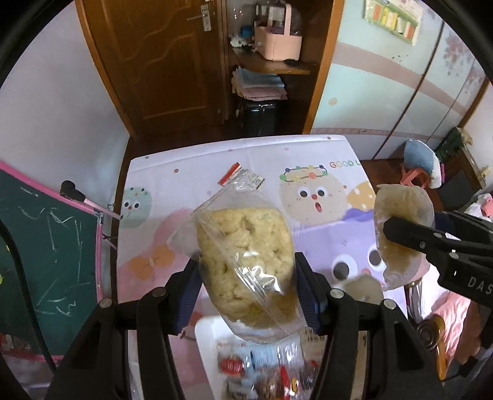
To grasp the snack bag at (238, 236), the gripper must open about 0.05 m.
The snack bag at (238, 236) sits 0.09 m from the camera.
